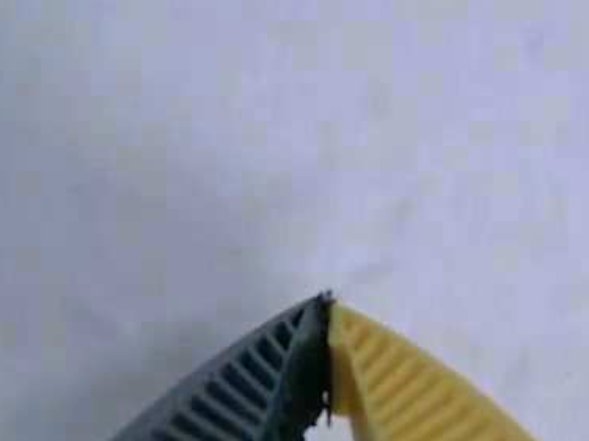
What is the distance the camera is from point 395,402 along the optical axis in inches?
3.97

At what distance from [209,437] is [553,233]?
3.57 inches

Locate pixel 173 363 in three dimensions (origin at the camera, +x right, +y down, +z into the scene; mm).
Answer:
(-24, 28, 145)

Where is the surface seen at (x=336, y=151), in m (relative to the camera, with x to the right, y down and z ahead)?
(0.009, -0.015, 0.151)

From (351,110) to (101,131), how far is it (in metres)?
0.052

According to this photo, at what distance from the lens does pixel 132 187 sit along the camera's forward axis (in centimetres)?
14.9

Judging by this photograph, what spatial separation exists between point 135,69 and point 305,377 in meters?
0.076

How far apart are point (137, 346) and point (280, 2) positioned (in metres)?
0.078

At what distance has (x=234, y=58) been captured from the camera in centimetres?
15.2

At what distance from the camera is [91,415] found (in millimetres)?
144

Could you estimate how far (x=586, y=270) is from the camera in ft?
0.490

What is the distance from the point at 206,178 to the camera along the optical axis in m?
0.149

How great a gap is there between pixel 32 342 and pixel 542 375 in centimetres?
10.3

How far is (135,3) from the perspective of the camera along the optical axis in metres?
0.153

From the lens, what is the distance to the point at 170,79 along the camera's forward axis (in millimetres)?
151

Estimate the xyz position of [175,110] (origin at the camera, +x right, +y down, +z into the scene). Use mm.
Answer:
(-25, -23, 151)

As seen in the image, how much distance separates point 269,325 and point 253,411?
20mm

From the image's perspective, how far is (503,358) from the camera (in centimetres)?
14.7
